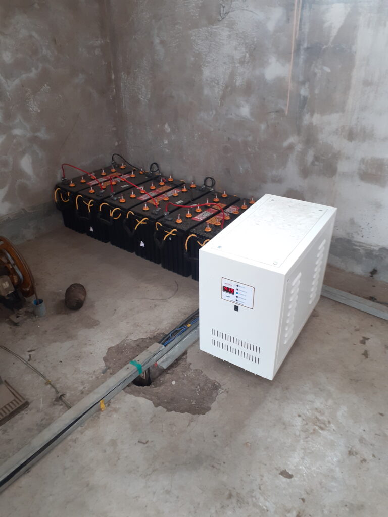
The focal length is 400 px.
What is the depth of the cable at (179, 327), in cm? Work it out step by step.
Endpoints: (160, 344), (199, 312)
Actual size ~ 20.2 cm
Size in pixels = sqrt((199 - 160)**2 + (344 - 312)**2) = 50 px
Depth = focal length * actual size / size in pixels = 400 * 20.2 / 50 = 161.6 cm
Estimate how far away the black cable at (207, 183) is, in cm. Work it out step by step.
Endpoints: (211, 176), (206, 190)
Actual size ~ 8.1 cm
Size in pixels = sqrt((211 - 206)**2 + (190 - 176)**2) = 15 px
Depth = focal length * actual size / size in pixels = 400 * 8.1 / 15 = 216.0 cm
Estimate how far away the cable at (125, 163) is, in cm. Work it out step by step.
Endpoints: (111, 157), (143, 172)
Actual size ~ 22.7 cm
Size in pixels = sqrt((143 - 111)**2 + (172 - 157)**2) = 35 px
Depth = focal length * actual size / size in pixels = 400 * 22.7 / 35 = 259.4 cm
